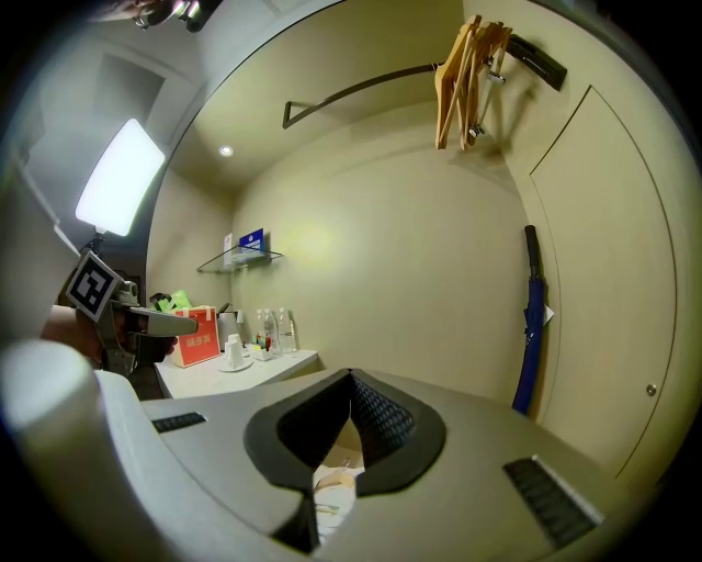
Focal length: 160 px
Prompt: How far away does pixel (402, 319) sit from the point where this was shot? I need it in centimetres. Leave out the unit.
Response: 58.3

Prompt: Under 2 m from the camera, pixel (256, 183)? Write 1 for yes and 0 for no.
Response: 1

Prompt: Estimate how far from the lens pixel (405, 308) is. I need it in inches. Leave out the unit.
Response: 22.8

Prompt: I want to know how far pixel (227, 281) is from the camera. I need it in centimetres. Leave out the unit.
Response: 99.0

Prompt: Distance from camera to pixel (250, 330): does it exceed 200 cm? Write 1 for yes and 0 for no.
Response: 0

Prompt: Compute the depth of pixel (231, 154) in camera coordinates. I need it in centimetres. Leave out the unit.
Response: 71.7

